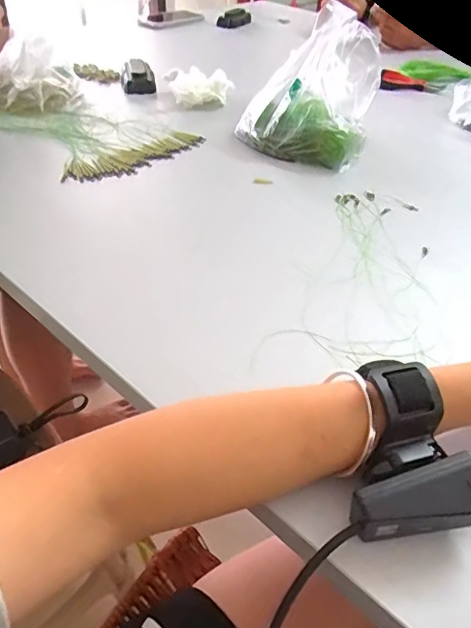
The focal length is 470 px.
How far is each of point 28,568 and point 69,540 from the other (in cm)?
1.9

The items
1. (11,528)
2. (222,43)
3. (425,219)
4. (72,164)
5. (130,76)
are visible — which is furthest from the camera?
(222,43)

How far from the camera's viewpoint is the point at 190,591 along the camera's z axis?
18.91 inches

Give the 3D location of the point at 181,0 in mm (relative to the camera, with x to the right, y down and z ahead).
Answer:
(-263, -1523, 2289)

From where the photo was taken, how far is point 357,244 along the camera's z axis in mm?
463

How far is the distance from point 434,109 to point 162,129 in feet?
1.437

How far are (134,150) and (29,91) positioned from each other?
201 mm

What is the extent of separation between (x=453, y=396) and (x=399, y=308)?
146 mm

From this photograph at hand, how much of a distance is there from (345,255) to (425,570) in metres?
0.277

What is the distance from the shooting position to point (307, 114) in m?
0.581

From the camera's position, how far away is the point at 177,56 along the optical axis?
3.708 feet

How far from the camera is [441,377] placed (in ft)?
0.859

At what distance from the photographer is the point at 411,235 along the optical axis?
0.479m

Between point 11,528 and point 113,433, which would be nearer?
point 11,528

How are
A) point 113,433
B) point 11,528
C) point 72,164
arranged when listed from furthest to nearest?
point 72,164
point 113,433
point 11,528

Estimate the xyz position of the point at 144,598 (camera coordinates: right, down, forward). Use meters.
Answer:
(-0.099, 0.310, 0.512)

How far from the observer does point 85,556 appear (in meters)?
0.223

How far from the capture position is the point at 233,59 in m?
1.167

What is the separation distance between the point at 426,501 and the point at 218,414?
0.114 meters

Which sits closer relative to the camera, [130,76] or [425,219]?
[425,219]

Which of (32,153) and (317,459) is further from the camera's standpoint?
(32,153)

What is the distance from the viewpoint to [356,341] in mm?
367

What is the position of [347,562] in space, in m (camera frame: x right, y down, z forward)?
(0.060, 0.133, 0.252)
